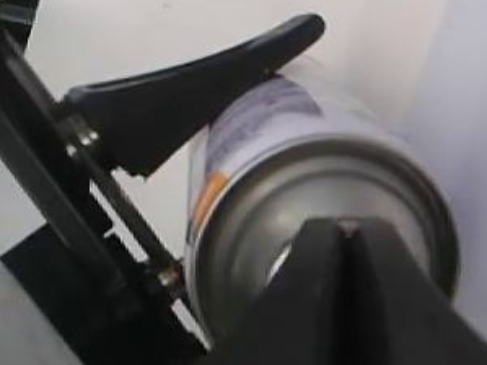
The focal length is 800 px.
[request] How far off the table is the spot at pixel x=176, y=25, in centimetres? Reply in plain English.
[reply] It's 0.0 cm up.
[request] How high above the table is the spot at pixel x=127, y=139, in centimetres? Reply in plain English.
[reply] It's 12.3 cm up.
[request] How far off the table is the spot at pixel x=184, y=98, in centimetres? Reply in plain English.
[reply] It's 11.2 cm up.
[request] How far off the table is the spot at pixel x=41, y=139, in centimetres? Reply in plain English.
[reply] Its height is 14.3 cm.
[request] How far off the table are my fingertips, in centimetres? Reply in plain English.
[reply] The drop is 12.0 cm.
